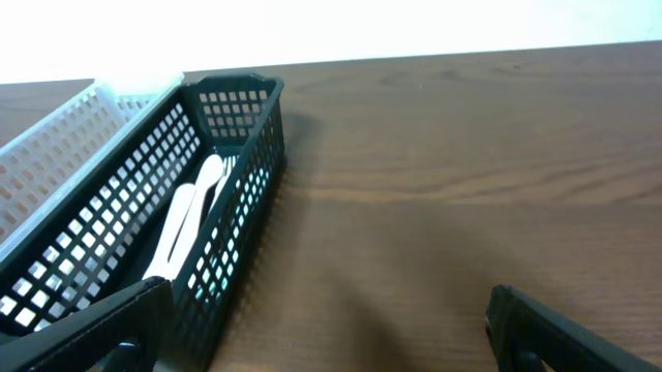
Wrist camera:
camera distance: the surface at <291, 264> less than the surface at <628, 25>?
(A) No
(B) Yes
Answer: (B) Yes
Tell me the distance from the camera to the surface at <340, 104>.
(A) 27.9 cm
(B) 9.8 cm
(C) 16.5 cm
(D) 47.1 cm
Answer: (D) 47.1 cm
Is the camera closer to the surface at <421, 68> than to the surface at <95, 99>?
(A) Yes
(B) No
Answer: (B) No
